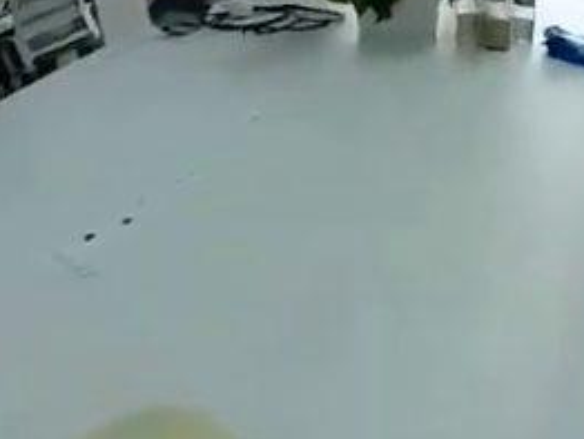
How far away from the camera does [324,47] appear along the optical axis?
71.5cm

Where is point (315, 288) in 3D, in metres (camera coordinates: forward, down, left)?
(0.295, 0.043, -0.015)

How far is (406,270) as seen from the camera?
298 mm

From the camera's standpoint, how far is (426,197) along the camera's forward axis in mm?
363

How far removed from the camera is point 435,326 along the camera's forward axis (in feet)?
0.853

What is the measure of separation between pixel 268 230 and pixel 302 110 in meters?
0.216

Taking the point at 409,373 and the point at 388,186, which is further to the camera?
the point at 388,186

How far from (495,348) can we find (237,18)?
0.885 metres

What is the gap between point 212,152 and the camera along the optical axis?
45.6cm

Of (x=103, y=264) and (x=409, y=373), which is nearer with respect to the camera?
(x=409, y=373)

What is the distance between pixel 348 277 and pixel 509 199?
15.9cm

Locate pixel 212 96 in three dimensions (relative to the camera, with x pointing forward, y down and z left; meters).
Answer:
(0.584, -0.158, 0.101)

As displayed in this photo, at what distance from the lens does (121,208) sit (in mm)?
393

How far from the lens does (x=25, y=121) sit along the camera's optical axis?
0.633 metres

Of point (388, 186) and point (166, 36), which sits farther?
point (166, 36)

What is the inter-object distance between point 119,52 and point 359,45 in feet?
1.621

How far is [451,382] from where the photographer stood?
22.8cm
